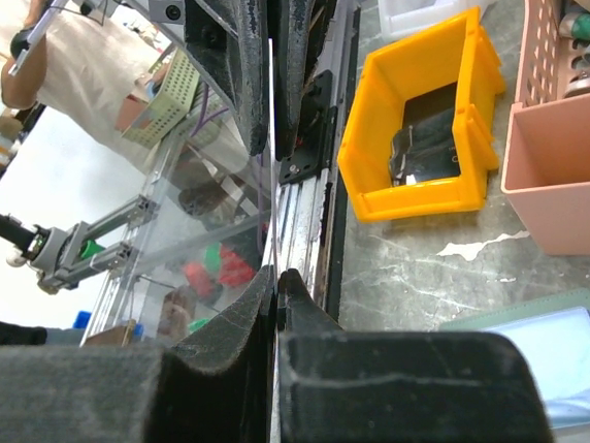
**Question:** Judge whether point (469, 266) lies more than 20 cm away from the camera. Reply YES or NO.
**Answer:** YES.

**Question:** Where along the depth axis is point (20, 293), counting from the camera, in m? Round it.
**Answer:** 2.06 m.

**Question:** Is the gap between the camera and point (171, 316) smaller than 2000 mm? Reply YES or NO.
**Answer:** YES.

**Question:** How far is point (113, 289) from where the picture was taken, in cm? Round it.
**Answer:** 80 cm.

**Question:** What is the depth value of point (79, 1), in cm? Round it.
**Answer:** 90 cm.

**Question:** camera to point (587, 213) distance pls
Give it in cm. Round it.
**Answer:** 23 cm.

